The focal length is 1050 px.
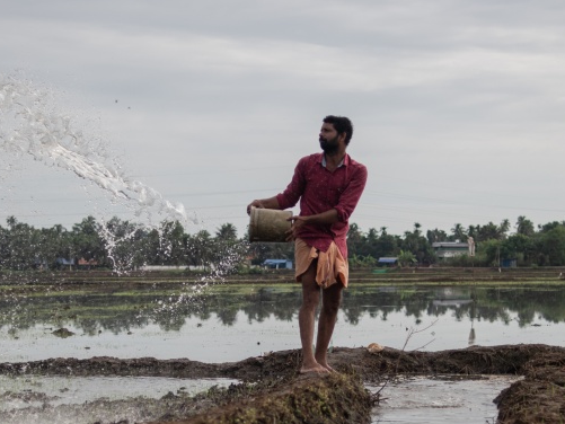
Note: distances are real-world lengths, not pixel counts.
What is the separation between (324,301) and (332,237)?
61 centimetres

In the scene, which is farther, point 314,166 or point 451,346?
point 451,346

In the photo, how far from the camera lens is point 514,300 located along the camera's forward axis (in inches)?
1291

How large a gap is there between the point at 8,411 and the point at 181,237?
12.5 ft

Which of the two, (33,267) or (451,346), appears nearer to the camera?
(451,346)

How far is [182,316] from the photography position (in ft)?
85.0

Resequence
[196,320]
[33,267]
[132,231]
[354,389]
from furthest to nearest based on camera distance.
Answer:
[33,267] > [196,320] > [132,231] > [354,389]

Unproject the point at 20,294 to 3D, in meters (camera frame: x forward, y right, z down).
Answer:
(36.40, -9.14, 2.90)

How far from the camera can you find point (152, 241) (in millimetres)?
13017

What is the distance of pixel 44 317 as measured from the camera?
23537 millimetres

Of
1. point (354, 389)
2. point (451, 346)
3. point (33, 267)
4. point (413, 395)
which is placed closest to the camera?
point (354, 389)

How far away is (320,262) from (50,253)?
42.1 meters

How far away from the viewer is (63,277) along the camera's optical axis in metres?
49.6

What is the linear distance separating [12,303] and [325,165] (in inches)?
940

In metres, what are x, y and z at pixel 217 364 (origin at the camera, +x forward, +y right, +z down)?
(12.24, -0.77, 1.79)

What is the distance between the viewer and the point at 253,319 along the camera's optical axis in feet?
75.2

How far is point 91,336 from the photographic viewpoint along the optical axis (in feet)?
58.4

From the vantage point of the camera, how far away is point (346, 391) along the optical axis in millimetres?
8239

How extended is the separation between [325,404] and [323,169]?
2164mm

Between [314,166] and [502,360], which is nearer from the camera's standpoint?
[314,166]

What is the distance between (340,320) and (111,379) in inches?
459

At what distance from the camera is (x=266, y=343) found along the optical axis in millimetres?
16416

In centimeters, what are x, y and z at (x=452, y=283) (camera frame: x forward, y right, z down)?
(4843, 781, 330)
